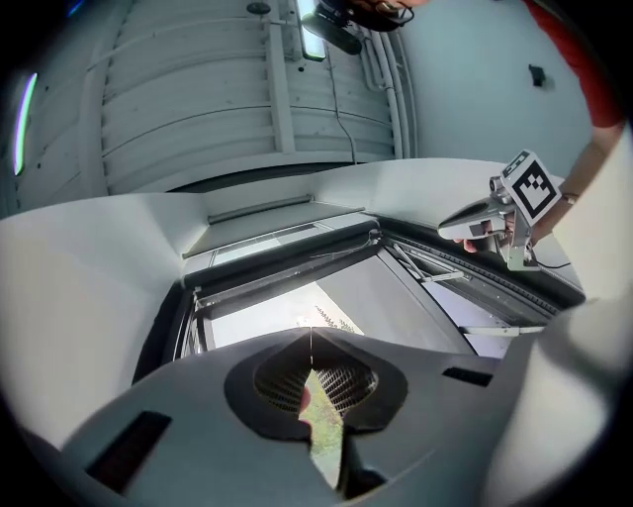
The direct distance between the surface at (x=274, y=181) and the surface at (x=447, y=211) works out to one hundred centimetres.
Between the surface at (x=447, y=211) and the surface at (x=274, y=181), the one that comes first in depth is the surface at (x=447, y=211).
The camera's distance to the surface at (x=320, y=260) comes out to forty-six centimetres.
